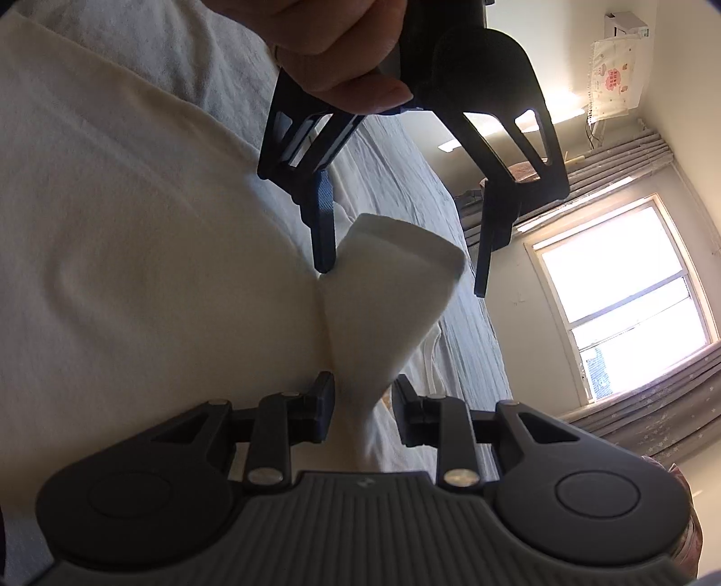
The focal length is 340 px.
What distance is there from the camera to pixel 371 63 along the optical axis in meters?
0.10

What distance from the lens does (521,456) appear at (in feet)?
0.20

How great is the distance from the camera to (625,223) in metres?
2.15

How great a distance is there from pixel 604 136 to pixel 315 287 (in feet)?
10.34

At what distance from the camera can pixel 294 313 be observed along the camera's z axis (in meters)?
0.17

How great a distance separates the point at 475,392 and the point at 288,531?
1.842 feet

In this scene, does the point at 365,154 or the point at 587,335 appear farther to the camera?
the point at 587,335

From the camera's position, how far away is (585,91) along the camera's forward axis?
1744 mm

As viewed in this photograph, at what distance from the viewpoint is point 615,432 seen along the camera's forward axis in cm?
171.0

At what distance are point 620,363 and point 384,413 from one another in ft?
8.79

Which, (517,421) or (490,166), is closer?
(517,421)

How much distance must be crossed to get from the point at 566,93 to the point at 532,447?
2715mm

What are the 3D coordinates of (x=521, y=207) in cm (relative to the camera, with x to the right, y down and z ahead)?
(7.2, -4.3, 13.9)

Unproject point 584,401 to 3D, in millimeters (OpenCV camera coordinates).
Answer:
(1602, 740, 1968)

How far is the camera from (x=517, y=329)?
234.9 centimetres

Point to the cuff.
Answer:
(401, 262)

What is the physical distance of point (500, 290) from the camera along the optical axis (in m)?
2.48

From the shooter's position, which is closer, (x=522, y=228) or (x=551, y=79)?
(x=551, y=79)
